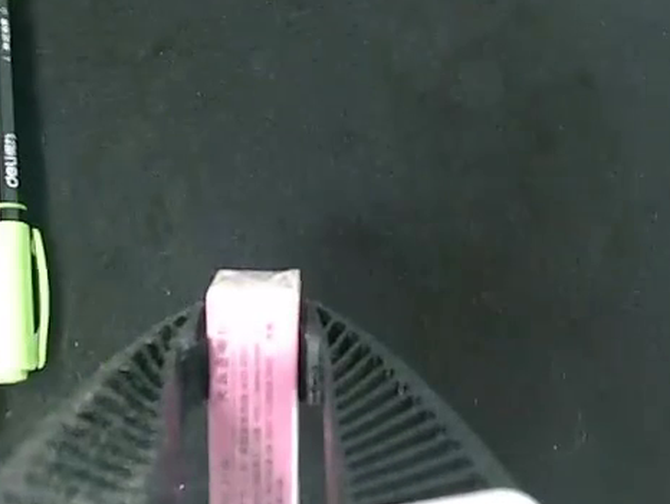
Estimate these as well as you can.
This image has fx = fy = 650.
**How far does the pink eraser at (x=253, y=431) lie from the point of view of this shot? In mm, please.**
Approximately 125 millimetres

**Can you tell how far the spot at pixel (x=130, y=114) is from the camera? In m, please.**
Approximately 0.19 metres

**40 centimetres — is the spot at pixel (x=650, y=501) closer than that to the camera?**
Yes

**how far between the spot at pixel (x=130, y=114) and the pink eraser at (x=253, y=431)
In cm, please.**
Approximately 11 centimetres

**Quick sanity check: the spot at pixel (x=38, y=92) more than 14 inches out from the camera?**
No

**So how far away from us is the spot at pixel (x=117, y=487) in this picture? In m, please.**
Approximately 0.08 metres

